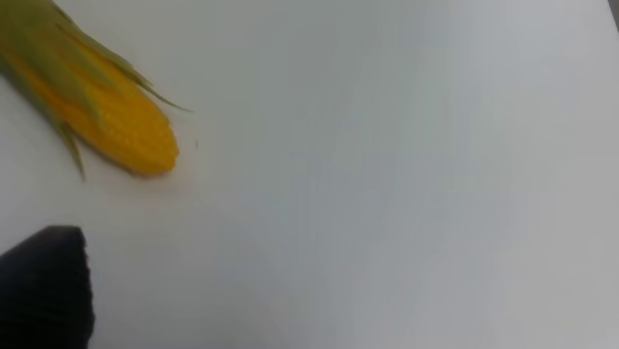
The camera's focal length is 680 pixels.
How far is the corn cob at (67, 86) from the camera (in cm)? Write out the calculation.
Actual span ≈ 5.2 cm
Opposite edges: (43, 114), (103, 45)
Span in pixels = √((103 − 43)² + (114 − 45)²) = 91 px
Distance from the camera = focal length × actual span / span in pixels = 680 × 5.2 / 91 = 38.9 cm
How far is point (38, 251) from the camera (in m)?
0.103
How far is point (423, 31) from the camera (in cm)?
44.9
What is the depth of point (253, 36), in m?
0.442
